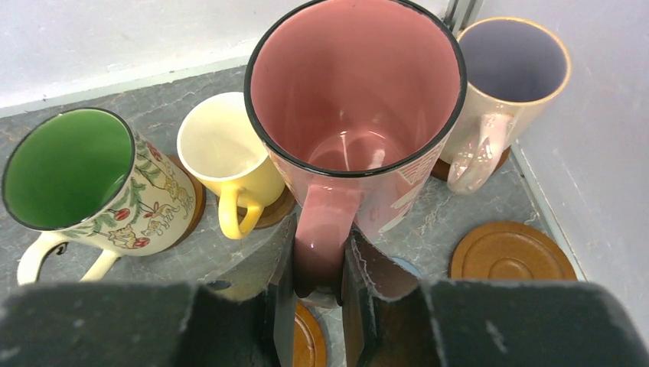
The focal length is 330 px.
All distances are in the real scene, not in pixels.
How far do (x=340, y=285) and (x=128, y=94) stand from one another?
0.423 m

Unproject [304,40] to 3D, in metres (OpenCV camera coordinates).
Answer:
(-0.008, -0.060, 0.136)

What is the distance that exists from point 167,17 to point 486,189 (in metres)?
0.402

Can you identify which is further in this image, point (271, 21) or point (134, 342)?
point (271, 21)

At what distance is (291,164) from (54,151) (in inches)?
10.28

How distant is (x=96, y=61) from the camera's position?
1.340ft

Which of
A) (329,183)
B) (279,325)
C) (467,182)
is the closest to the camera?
(279,325)

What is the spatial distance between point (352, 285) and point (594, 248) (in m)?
0.355

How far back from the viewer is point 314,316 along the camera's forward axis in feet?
0.998

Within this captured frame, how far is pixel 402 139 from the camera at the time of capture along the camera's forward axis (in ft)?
0.561

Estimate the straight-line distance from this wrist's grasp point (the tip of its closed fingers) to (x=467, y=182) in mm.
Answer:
168

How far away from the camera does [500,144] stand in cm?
24.5

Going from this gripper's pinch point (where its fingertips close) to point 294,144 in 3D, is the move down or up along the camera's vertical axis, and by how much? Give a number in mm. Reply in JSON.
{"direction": "up", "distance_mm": 36}

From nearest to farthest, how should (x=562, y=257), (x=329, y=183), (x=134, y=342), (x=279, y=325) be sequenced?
(x=134, y=342), (x=279, y=325), (x=329, y=183), (x=562, y=257)

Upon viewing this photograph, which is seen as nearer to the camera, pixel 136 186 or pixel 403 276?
pixel 403 276

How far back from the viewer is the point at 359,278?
0.255 ft

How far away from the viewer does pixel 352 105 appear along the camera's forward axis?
0.170m

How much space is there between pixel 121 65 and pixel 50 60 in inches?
2.89

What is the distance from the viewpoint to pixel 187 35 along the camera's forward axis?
40.4 cm

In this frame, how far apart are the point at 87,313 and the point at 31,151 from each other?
1.010ft

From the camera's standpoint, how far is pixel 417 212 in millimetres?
337

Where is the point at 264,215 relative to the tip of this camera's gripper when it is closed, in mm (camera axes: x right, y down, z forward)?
(-58, 14, 187)

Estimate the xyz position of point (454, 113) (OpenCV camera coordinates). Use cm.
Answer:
(4.4, -2.4, 11.0)

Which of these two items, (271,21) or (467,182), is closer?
(467,182)

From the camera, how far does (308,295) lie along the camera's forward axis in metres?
0.119

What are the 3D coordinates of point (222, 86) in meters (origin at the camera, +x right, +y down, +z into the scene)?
(-0.126, -0.123, 0.415)

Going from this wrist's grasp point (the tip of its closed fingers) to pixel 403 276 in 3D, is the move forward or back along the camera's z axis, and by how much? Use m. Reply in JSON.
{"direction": "back", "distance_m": 0.069}
